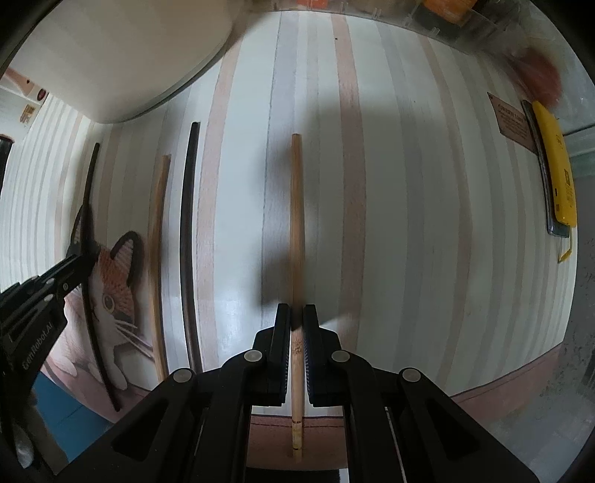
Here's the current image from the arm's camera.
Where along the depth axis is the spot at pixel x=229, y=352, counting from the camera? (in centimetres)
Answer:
About 12.2 cm.
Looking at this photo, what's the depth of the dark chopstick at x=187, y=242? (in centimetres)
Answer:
About 11.9 cm.
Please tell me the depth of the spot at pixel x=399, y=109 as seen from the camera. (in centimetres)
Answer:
About 11.8 cm.
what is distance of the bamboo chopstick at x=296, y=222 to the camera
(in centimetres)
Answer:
About 12.0 cm.
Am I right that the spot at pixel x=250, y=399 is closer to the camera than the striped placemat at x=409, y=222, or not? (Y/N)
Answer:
Y.
